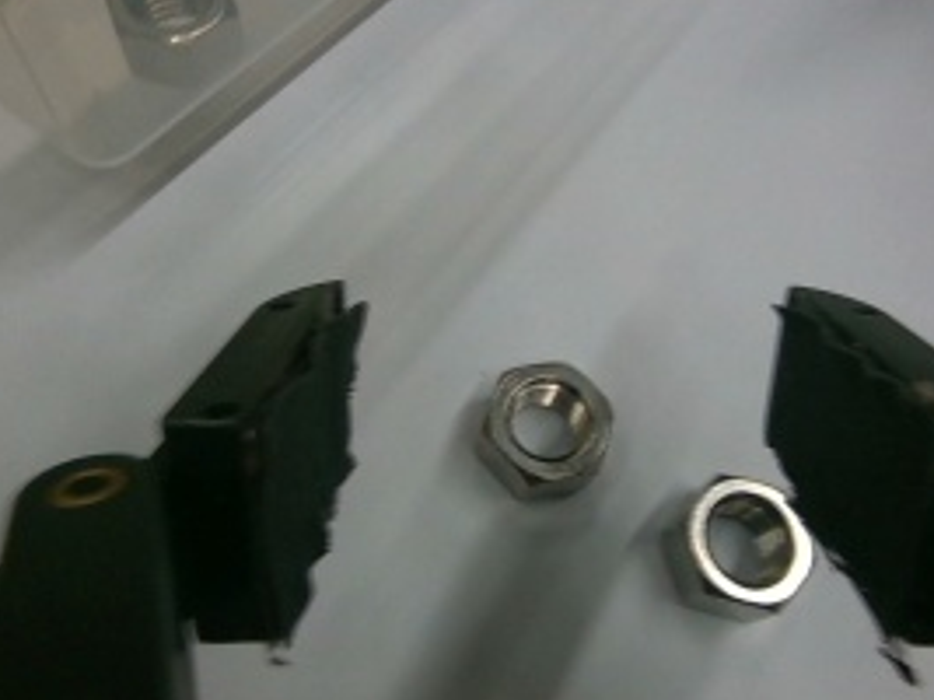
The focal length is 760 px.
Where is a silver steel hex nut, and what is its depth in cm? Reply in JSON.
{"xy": [547, 386], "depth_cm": 13.3}
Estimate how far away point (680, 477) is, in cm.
13.9
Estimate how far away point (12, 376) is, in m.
0.134
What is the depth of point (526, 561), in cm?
12.9
